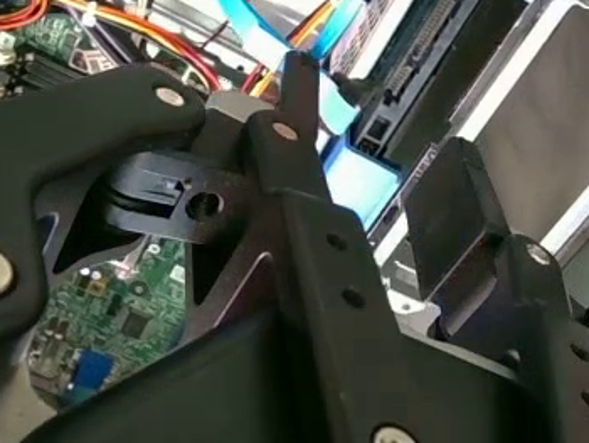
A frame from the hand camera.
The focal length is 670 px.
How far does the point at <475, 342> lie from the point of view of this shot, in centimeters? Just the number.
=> 11.3
